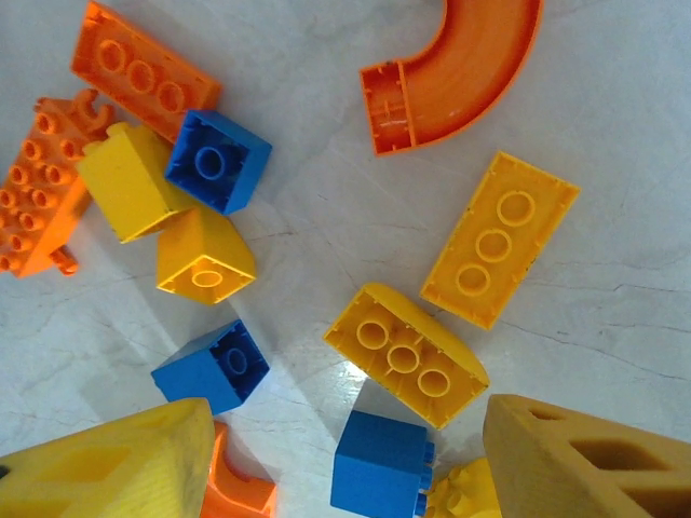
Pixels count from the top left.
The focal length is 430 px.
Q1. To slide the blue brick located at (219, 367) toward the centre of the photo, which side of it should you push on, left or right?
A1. Left

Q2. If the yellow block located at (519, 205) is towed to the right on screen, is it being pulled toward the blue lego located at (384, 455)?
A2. No

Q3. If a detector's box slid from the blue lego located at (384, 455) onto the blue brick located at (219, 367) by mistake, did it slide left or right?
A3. Left

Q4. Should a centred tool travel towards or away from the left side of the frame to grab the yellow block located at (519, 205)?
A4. Away from

